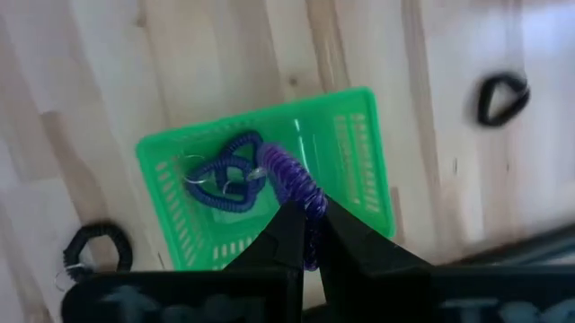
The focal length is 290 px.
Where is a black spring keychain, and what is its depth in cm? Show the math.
Location: (508, 79)
Edges: (503, 73), (503, 125)
Size in pixels = 125 − 73 = 52 px
Physical size ≈ 4.8 cm
Depth = focal length × physical size / size in pixels = 290 × 4.8 / 52 = 26.8 cm
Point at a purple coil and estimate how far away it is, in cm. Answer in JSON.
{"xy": [296, 188], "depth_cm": 10.4}
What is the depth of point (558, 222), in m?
0.309
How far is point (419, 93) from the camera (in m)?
0.257
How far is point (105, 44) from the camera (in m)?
0.208
